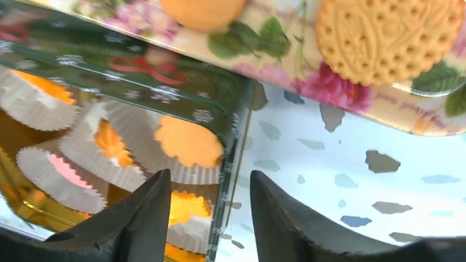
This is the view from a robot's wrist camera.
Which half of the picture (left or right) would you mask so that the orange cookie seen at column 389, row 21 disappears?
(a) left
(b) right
b
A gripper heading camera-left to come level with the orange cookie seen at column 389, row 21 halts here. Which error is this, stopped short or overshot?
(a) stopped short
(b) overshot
b
